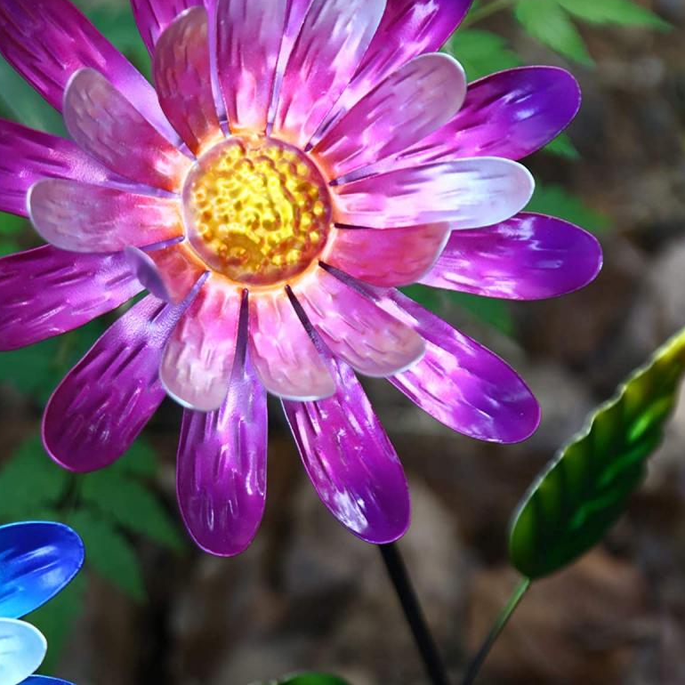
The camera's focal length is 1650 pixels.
From where this photo was taken, how far away is the green plant leaf at (600, 466) in millimetres? 381 mm
Tell me the distance from the camera to the flower petal at (224, 469). In millimetres, please. 336 mm
What distance is the textured yellow disc from the camera at in millimetres? 356 mm
How far into the scene is the surface at (227, 24), counting from the camera in millimetres? 342 mm
what is distance of the surface at (144, 235) to the camera
In millimetres, please. 345 mm
What's the camera depth reading for the surface at (487, 237) in millimetres? 347 mm
Can you tell how far the surface at (182, 185) is from the camera in millimetres? 358 mm
